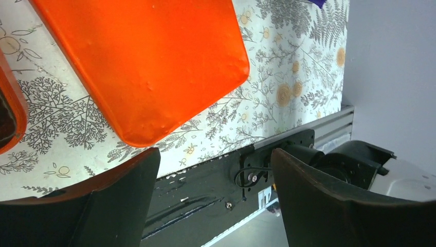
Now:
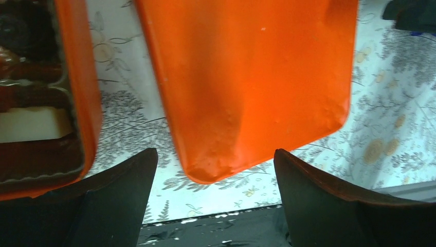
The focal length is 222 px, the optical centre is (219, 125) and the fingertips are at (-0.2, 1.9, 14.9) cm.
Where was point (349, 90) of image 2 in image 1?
[244, 47]
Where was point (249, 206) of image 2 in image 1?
[193, 162]
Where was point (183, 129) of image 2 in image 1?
[109, 102]
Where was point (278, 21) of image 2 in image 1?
out of view
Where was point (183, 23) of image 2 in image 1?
[79, 9]
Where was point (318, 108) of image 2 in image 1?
[223, 65]
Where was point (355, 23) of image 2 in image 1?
out of view
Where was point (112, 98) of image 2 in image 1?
[32, 85]
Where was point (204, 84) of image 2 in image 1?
[116, 59]
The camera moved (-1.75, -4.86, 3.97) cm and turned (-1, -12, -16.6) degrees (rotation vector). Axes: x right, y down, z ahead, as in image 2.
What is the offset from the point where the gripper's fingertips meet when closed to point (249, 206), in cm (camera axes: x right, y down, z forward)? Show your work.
Match in image 1: (193, 162)
Lens distortion: small
Without the rotation = (193, 162) rotated by (1, 12, 16.6) degrees = (230, 156)
Shift in y = 156 - 206 = -50 px
Pixels from centre = 156 - 125 = 31 px
Depth = (focal length * move down - pixels from centre * move ahead) / shift = (222 * (-4.86) - 31 * 3.97) / (-50) = (-1078.92 - 123.07) / (-50) = -1201.99 / (-50) = 24.0 cm
Right of the camera = (x - centre x) * depth / focal length = (249 - 219) * 24.0 / 222 = 3.2 cm
Down from the camera = (y - centre y) * depth / focal length = (206 - 125) * 24.0 / 222 = 8.8 cm
Offset = (right, down, depth) - fingertips = (3.2, 8.8, 24.0) - (-0.2, 1.9, 14.9) = (3.4, 6.9, 9.1) cm
If I closed now, would that point be between the fingertips? no
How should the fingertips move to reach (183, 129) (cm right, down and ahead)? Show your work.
Match in image 1: (109, 102)
Lens distortion: small
Without the rotation = (109, 102) rotated by (1, 12, 16.6) degrees = (172, 78)
Shift in y = 78 - 129 = -51 px
Pixels from centre = 78 - 125 = -47 px
Depth = (focal length * move down - pixels from centre * move ahead) / shift = (222 * (-4.86) - (-47) * 3.97) / (-51) = (-1078.92 - (-186.59)) / (-51) = -892.33 / (-51) = 17.5 cm
Right of the camera = (x - centre x) * depth / focal length = (183 - 219) * 17.5 / 222 = -2.8 cm
Down from the camera = (y - centre y) * depth / focal length = (129 - 125) * 17.5 / 222 = 0.3 cm
Offset = (right, down, depth) - fingertips = (-2.8, 0.3, 17.5) - (-0.2, 1.9, 14.9) = (-2.6, -1.6, 2.6) cm
If I closed now, would that point be between the fingertips? no
